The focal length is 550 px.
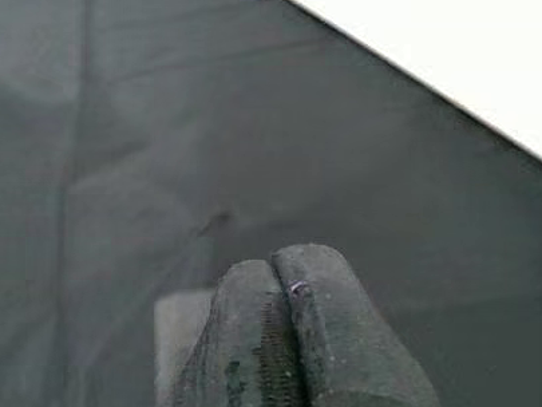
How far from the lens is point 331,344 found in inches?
2.64

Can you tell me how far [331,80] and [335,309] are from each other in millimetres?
281

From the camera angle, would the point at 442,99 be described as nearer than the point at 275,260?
No

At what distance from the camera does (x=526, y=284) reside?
0.754 feet

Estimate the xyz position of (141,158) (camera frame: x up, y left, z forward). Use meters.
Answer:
(0.025, 0.073, 0.305)

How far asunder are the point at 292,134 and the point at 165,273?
0.363 ft

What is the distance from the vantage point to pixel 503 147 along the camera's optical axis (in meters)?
0.286

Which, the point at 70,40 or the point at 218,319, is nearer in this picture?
the point at 218,319

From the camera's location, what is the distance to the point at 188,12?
16.90 inches

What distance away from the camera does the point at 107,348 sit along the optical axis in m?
0.221

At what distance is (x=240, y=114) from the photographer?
326mm

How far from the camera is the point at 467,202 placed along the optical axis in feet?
0.864

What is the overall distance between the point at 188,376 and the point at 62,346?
0.171m

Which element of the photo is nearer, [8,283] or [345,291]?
[345,291]

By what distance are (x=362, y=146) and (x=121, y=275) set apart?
141 mm

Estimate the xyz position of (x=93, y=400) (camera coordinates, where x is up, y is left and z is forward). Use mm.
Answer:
(-75, 68, 205)

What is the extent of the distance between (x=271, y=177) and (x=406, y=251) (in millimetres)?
79

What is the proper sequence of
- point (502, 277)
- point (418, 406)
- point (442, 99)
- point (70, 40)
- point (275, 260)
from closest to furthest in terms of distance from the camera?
point (418, 406) < point (275, 260) < point (502, 277) < point (442, 99) < point (70, 40)

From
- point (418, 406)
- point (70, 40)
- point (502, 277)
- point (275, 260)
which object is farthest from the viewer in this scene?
point (70, 40)

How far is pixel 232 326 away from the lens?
7.2 centimetres

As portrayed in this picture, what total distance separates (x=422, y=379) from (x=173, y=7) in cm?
42.4

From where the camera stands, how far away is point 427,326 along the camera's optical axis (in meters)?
0.220

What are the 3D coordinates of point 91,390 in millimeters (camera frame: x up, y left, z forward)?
(-72, 69, 208)
